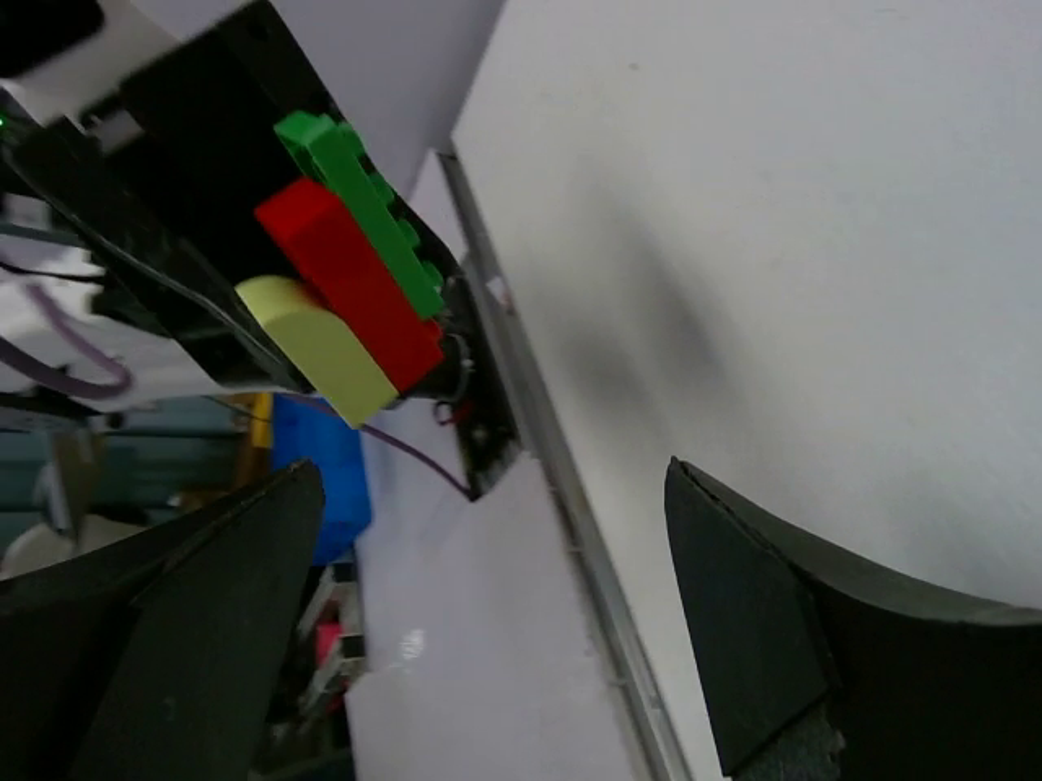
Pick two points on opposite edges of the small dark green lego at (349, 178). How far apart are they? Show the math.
Physical size ≈ 6.2 cm
Endpoints: (297, 112), (435, 285)
Size in pixels = √((435 − 297)² + (285 − 112)²) = 221 px
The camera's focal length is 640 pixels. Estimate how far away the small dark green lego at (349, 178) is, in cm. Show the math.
Depth = focal length × physical size ÷ size in pixels = 640 × 6.2 ÷ 221 = 18.0 cm
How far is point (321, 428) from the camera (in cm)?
91.4
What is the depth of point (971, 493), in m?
0.237
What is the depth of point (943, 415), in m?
0.247
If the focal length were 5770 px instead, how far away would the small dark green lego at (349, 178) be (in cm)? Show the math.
Depth = focal length × physical size ÷ size in pixels = 5770 × 6.2 ÷ 221 = 161.9 cm
